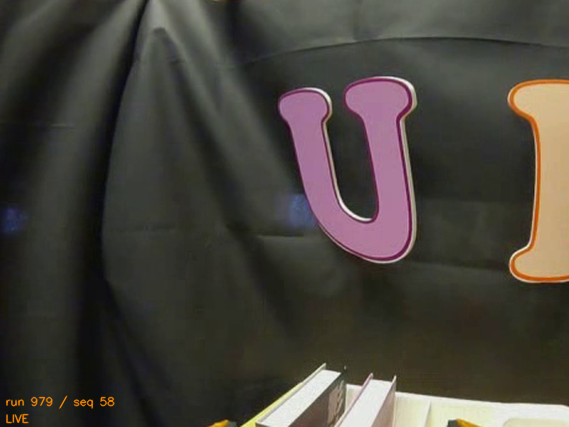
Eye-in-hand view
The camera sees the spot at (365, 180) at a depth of 58 cm.
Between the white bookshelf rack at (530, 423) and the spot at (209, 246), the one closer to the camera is the white bookshelf rack at (530, 423).
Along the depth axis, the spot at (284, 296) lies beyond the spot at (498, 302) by 20 cm.
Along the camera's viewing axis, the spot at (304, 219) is 66 cm out.
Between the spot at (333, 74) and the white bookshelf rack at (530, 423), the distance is 60 cm.
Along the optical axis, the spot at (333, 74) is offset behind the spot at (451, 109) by 8 cm.
